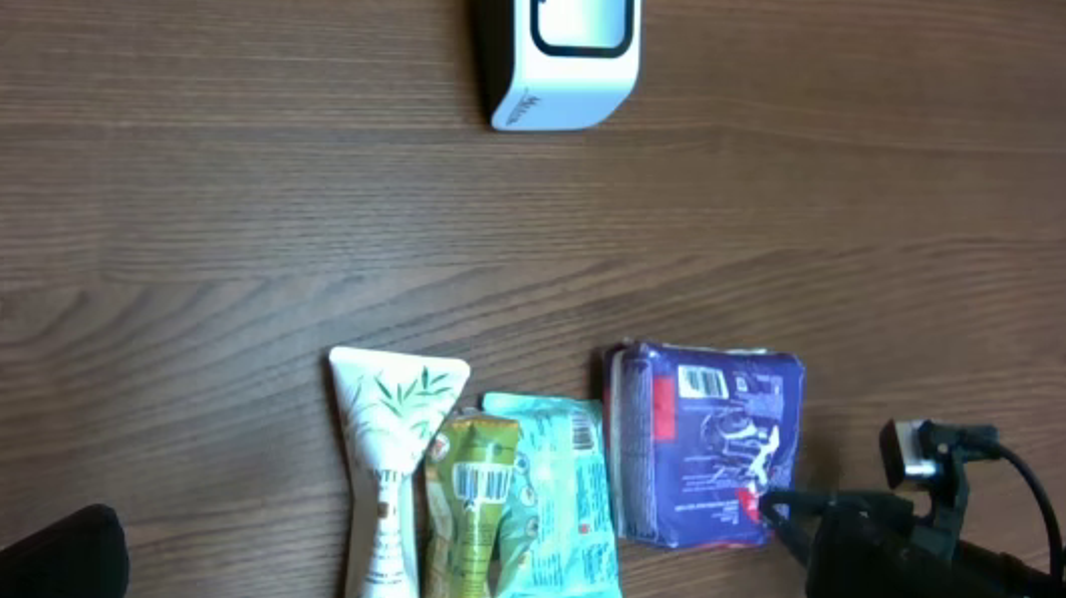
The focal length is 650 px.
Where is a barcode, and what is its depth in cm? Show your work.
Position in the image: (482, 480)
Opposite edges: (455, 480), (509, 484)
Size in pixels = sqrt((509 - 455)^2 + (484 - 480)^2) = 54 px
Real size: about 2.9 cm
Distance from the camera = focal length * real size / size in pixels = 650 * 2.9 / 54 = 34.9 cm
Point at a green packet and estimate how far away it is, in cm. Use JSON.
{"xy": [559, 552], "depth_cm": 37.0}
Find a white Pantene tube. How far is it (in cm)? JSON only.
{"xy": [398, 388], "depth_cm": 36.7}
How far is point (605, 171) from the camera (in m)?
0.466
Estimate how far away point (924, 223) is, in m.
0.584
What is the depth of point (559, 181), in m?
0.452
